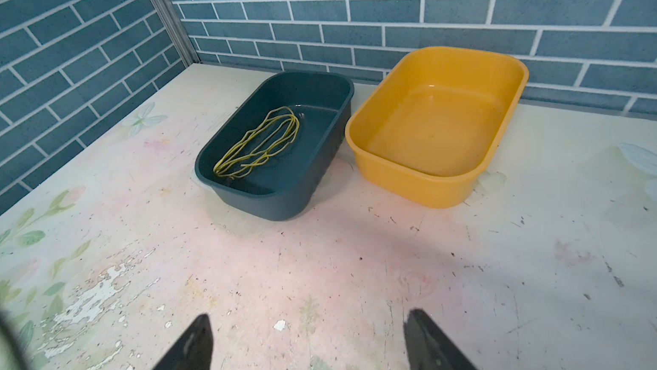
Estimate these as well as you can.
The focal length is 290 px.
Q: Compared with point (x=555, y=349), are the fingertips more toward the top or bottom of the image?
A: The fingertips are nearer the top of the image than point (x=555, y=349).
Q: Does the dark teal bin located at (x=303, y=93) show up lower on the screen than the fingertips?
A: No.
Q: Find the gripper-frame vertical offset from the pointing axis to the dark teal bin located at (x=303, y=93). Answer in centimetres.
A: The gripper should go 4.1 centimetres down.
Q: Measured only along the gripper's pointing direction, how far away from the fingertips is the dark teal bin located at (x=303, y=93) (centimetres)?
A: Roughly 44.1 centimetres ahead of the tips.
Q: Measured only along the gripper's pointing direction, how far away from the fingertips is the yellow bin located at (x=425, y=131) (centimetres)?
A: Roughly 33.1 centimetres ahead of the tips.
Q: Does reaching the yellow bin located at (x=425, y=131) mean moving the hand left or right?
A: Right, no doubt.
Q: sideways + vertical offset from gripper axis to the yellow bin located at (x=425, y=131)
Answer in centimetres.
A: Go 17.9 centimetres right and 6.5 centimetres down.
